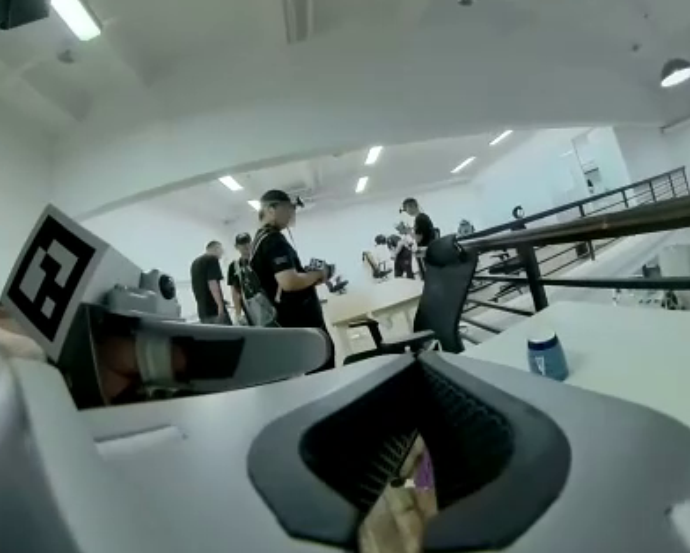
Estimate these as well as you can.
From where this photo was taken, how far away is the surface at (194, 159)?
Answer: about 2.318 m
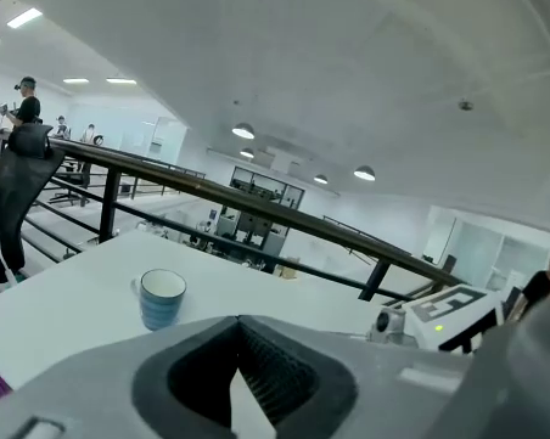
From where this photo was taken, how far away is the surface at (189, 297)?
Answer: about 0.376 m
